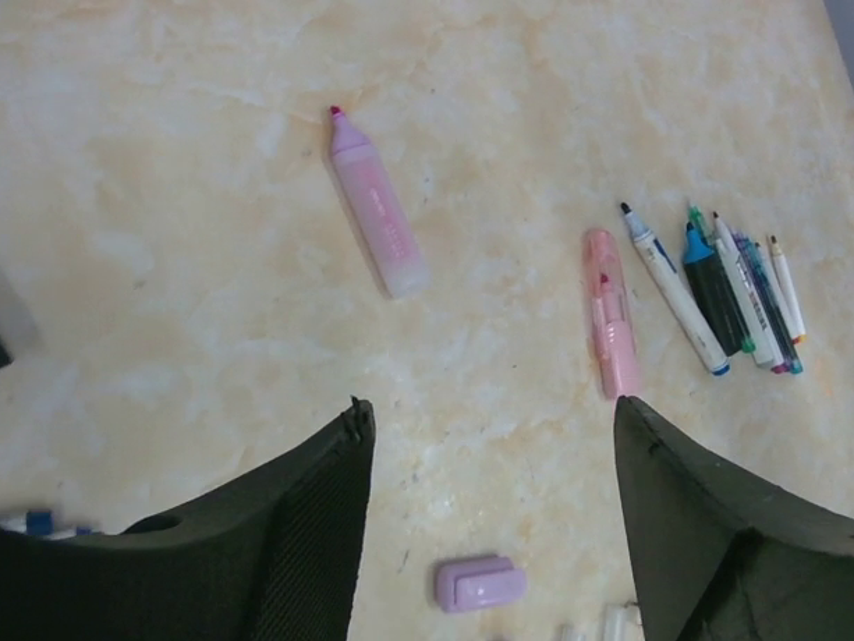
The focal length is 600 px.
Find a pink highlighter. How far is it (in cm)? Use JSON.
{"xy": [360, 167], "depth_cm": 30.4}
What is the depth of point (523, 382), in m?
0.35
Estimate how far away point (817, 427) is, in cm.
48.9
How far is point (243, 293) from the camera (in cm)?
27.9
